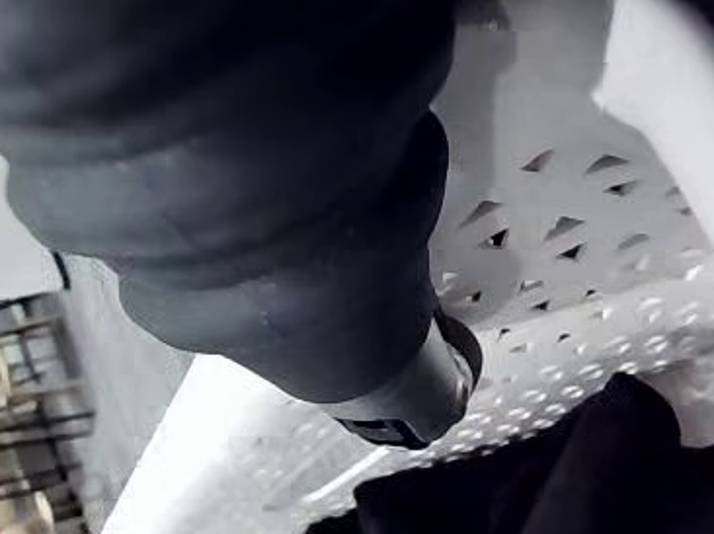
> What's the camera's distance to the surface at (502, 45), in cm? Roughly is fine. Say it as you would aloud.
eight centimetres
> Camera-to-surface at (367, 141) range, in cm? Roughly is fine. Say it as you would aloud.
six centimetres
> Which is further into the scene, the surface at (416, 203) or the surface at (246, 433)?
the surface at (246, 433)
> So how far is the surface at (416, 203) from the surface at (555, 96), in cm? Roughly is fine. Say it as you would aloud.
three centimetres
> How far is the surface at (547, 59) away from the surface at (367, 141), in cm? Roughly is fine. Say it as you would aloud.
four centimetres
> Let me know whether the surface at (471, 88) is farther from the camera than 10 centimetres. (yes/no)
no
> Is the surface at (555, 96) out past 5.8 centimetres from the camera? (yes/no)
yes
